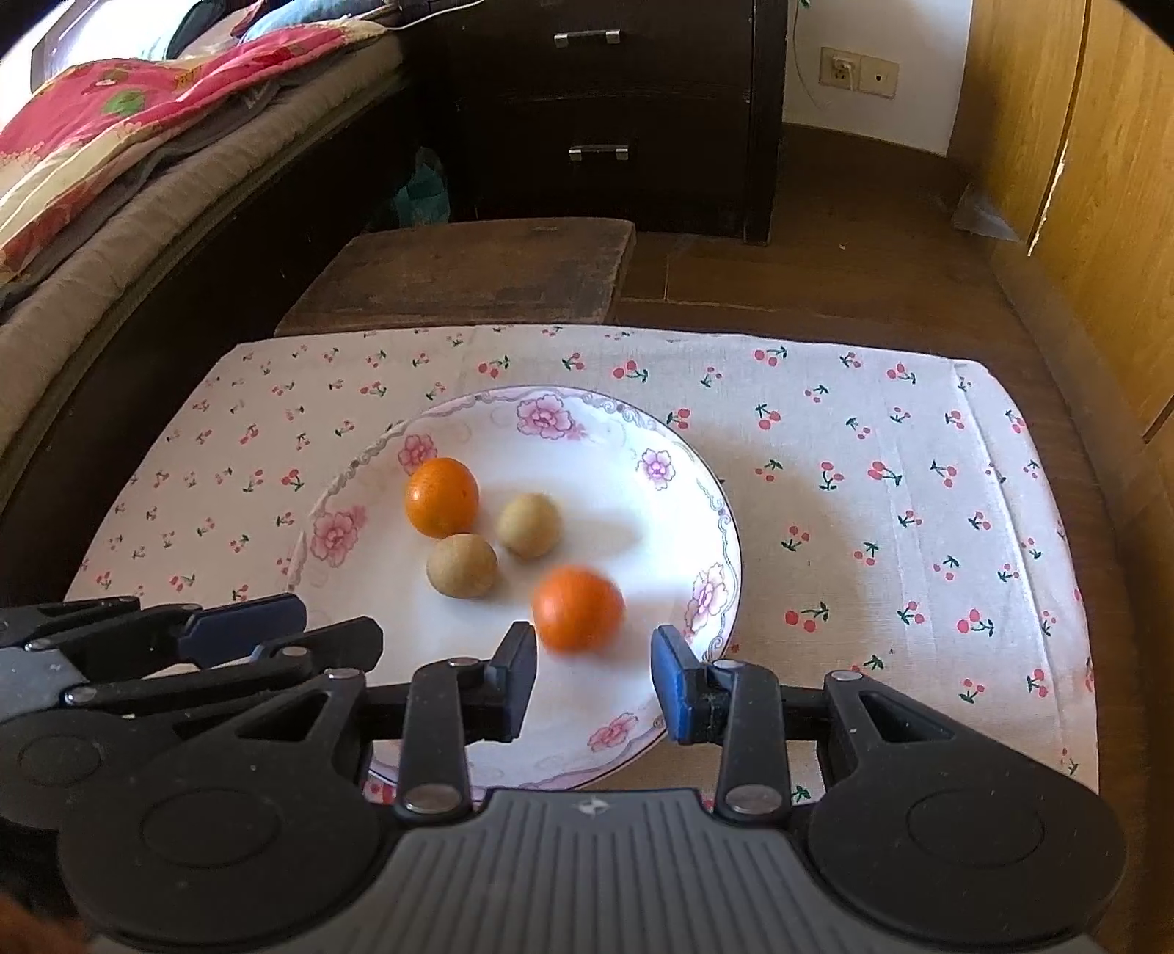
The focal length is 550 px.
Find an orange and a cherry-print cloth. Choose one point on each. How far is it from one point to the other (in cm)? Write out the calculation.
Orange: pixel (442, 498), depth ≈ 22.6 cm
Cherry-print cloth: pixel (886, 485), depth ≈ 24.0 cm
Difference in the image plane ≈ 20.7 cm
Depth difference = 24.0 - 22.6 = 1.4 cm
Total distance = √(difference in the image plane² + depth difference²) = √(20.7² + 1.4²) = 20.7 cm
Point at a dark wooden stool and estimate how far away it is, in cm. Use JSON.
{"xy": [507, 269], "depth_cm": 38.0}
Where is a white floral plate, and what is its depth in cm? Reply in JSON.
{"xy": [646, 511], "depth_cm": 23.5}
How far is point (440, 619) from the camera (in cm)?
22.1
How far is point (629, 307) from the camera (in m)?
0.745
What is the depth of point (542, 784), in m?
0.155
